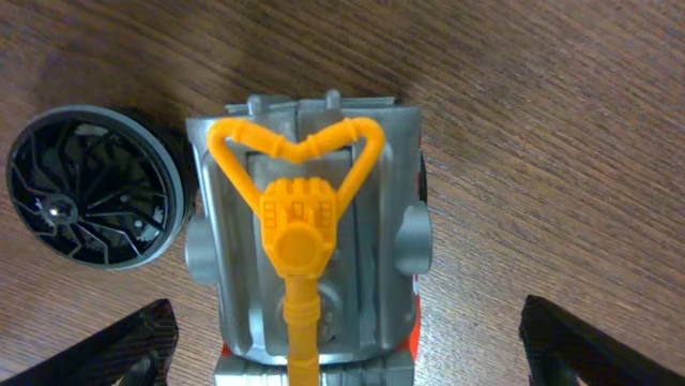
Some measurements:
**Question:** Can you tell how far the spot at pixel x=120, y=98 is from the camera, in cm?
**Answer:** 12.0 centimeters

**Question:** For this image, determine the depth of the spot at pixel x=64, y=238. [cm]
**Answer:** 10.6 centimeters

**Question:** From where this photo was taken, how far away is the spot at pixel x=559, y=72, in cm?
**Answer:** 12.2 centimeters

**Question:** 3 centimeters — is the spot at pixel x=280, y=228 closer than that to the camera?
**Answer:** nope

